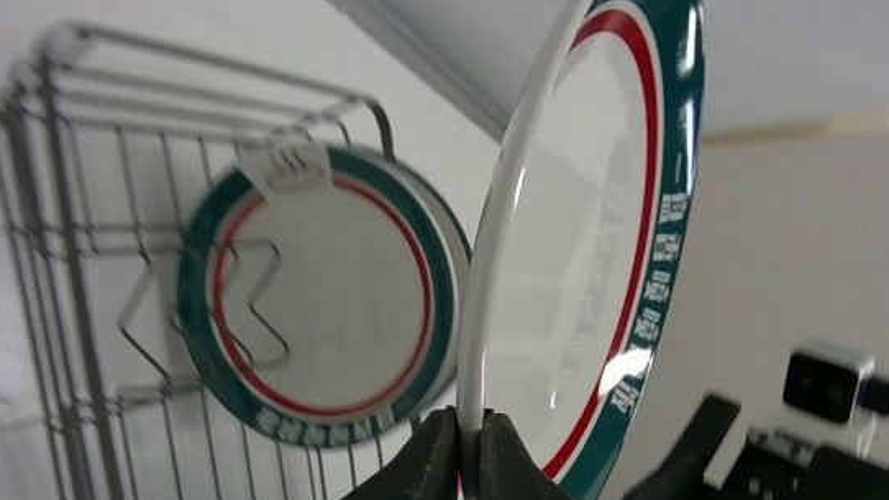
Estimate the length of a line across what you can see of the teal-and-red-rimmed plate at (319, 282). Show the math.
Real size: about 19.4 cm
Edges: (319, 145), (319, 446)
Size in the image = 446 - 145 = 301 px
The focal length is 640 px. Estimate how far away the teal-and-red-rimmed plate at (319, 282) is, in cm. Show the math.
Depth = focal length * real size / size in the image = 640 * 19.4 / 301 = 41.2 cm
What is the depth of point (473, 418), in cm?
13.2
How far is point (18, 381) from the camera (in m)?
0.351
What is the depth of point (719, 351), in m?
1.027
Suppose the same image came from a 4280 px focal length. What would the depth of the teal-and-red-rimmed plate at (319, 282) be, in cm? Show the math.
Depth = focal length * real size / size in the image = 4280 * 19.4 / 301 = 275.9 cm
